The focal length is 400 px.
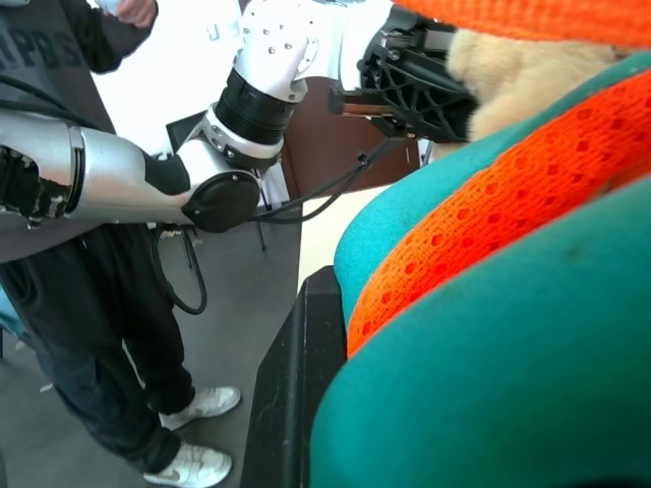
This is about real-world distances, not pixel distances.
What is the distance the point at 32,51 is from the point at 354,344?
0.751 metres

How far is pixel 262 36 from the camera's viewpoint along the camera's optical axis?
0.265 meters

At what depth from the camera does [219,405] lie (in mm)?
1080

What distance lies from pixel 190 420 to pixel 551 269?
3.916 ft

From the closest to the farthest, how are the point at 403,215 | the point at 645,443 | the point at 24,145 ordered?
1. the point at 645,443
2. the point at 403,215
3. the point at 24,145

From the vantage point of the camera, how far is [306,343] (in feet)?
0.221

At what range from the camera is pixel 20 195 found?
0.252 metres

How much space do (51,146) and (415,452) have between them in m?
0.293

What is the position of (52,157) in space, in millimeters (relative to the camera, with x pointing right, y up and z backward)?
(-174, 56, -257)

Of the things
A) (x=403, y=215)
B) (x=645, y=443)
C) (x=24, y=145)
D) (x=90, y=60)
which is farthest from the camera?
(x=90, y=60)

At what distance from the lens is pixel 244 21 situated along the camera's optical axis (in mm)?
266

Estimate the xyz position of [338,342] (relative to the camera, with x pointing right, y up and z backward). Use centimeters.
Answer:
(0.3, -1.7, -6.7)

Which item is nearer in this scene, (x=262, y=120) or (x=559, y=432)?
(x=559, y=432)

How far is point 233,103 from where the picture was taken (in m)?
0.300

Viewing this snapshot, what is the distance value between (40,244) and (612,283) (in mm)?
802

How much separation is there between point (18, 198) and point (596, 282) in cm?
30.6

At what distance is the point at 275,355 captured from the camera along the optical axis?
70mm

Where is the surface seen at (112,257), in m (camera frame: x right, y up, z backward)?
(-0.433, -0.030, -0.829)

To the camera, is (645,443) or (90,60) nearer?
(645,443)

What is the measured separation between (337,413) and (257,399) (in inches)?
0.70

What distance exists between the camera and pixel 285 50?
10.51 inches

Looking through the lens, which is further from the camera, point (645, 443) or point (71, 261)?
point (71, 261)

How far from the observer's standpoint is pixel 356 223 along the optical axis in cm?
8.7
